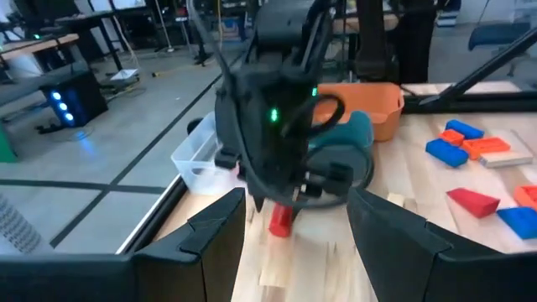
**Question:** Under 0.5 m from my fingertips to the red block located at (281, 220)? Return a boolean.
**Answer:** true

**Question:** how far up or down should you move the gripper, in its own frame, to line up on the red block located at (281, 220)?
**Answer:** down: 0.174 m

